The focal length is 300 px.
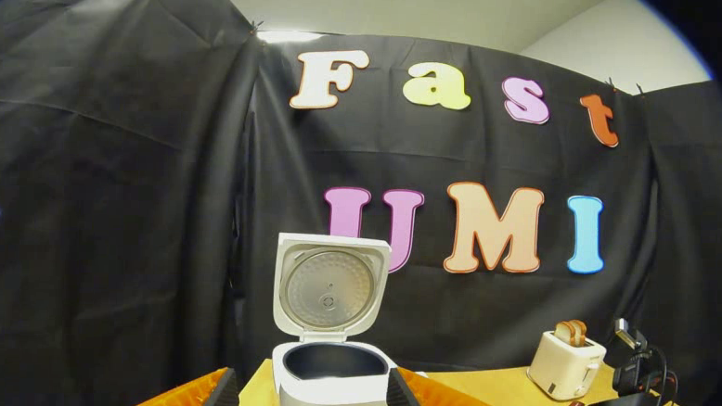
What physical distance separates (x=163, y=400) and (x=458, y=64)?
1196 mm

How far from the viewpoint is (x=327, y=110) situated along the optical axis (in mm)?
975

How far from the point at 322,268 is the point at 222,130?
571 mm

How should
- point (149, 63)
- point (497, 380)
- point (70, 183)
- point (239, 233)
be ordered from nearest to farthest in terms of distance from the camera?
point (70, 183) → point (149, 63) → point (497, 380) → point (239, 233)

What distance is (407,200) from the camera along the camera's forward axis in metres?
0.87

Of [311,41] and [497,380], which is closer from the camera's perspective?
[497,380]

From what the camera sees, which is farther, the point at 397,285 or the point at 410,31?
the point at 410,31

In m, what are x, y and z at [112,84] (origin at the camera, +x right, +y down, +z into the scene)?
(-0.408, -0.261, 0.342)

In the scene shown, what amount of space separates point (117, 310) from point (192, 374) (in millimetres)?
368

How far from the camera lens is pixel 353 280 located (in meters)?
0.58

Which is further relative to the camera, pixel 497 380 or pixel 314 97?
pixel 314 97

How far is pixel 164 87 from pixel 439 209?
0.81 metres

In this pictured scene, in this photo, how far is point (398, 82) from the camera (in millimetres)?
958

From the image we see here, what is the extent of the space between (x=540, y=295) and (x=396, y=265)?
0.50 m

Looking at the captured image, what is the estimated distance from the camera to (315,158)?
947mm

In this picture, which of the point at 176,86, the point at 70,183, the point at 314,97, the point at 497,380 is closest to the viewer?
the point at 70,183

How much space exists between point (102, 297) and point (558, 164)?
1264mm

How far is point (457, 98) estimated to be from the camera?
3.027ft

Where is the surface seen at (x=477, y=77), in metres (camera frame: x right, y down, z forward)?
(0.432, -0.524, 0.930)

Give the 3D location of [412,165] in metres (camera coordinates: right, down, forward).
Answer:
(0.159, -0.132, 0.897)

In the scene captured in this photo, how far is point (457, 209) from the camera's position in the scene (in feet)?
2.77

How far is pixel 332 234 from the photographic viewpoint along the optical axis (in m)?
0.90

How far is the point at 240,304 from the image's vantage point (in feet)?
2.69
